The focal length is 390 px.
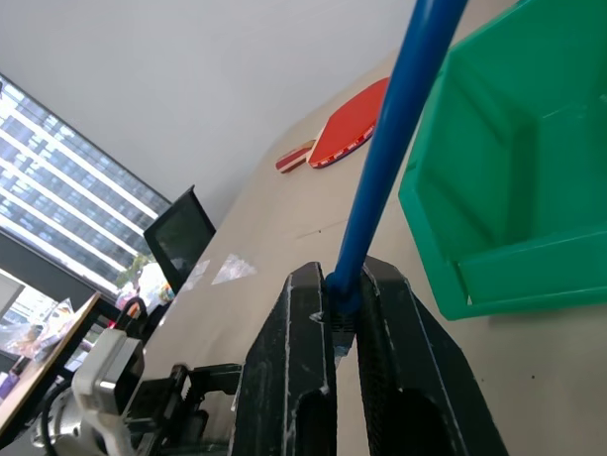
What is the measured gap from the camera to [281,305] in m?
0.07

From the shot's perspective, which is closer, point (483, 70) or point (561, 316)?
point (561, 316)

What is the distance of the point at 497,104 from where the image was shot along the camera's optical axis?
0.26 metres

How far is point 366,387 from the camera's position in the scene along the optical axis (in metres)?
0.07

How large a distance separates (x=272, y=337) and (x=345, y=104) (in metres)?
0.61

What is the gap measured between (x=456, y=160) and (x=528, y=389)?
11.6 centimetres

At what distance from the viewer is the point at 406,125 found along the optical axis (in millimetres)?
60

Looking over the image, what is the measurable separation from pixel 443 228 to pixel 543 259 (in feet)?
0.14

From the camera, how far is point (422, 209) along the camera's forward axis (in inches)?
6.77

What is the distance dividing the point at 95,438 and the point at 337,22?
78.7 centimetres

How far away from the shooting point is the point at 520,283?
158 mm

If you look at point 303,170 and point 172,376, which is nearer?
point 172,376

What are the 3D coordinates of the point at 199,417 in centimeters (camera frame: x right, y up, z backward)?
(-8.4, -15.4, -31.3)

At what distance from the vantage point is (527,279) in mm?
155

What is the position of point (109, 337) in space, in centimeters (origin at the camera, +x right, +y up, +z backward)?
(-13.8, -7.8, -27.4)

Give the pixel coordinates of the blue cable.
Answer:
[389, 160]

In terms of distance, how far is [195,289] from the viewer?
2.123 feet

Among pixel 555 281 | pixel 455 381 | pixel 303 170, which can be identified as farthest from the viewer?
pixel 303 170
